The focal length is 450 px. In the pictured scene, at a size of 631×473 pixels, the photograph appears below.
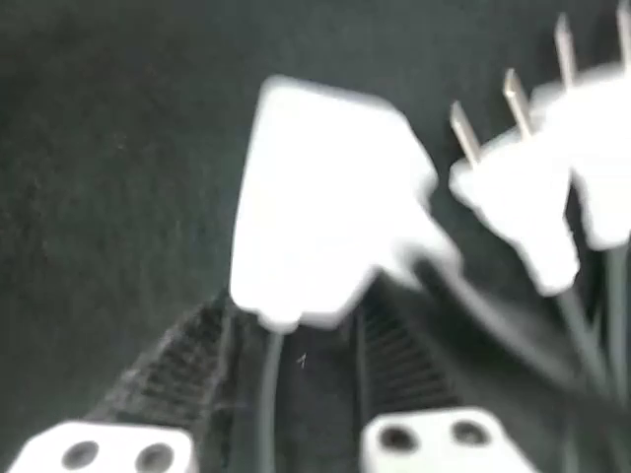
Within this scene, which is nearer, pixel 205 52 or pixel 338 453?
pixel 205 52

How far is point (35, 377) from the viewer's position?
0.431ft

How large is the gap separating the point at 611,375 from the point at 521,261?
0.047 m

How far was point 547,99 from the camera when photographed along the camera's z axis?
0.323 ft

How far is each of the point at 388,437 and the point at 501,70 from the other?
7.9cm

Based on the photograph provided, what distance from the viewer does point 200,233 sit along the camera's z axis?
0.114 metres

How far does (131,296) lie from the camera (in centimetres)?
12.1

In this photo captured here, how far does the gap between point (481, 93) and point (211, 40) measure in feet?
0.199

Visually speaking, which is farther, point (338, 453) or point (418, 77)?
point (338, 453)

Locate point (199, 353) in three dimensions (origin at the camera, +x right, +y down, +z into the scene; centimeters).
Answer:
(-2.4, 2.7, 9.8)

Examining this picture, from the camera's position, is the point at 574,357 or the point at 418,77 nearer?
the point at 418,77

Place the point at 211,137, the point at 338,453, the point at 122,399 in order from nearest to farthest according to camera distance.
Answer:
the point at 122,399 < the point at 211,137 < the point at 338,453

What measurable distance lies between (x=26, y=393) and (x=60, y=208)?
63mm

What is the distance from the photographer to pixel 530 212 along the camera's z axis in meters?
0.103

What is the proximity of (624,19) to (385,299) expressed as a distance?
8.1 centimetres

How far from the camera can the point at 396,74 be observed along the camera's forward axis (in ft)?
0.326

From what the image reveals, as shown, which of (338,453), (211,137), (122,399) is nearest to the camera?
(122,399)

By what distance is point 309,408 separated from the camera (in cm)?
13.2

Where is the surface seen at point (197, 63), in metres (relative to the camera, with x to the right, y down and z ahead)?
(-0.025, -0.037, 0.099)

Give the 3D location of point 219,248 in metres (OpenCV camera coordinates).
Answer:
(-0.023, 0.005, 0.115)

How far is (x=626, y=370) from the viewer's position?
0.414 ft

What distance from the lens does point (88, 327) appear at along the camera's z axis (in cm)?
12.5

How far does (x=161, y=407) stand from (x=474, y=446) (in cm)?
5.5
